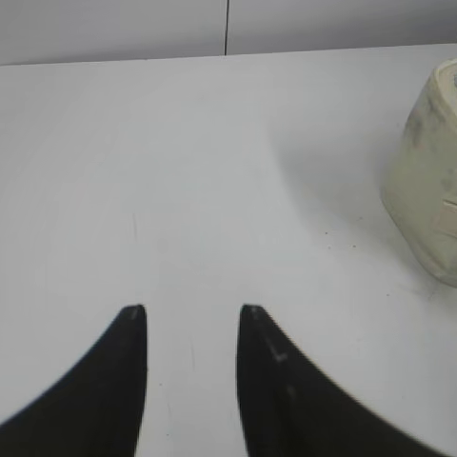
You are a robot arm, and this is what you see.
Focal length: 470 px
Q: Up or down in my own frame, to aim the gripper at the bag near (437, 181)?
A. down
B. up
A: A. down
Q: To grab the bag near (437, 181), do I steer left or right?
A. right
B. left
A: A. right
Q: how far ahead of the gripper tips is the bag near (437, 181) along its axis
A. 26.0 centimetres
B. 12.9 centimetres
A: A. 26.0 centimetres
